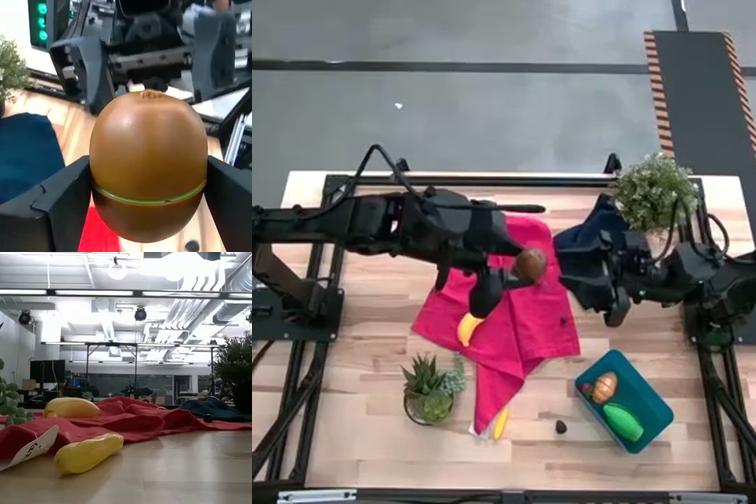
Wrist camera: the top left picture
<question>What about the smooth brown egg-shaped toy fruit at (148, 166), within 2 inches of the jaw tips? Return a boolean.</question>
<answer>true</answer>
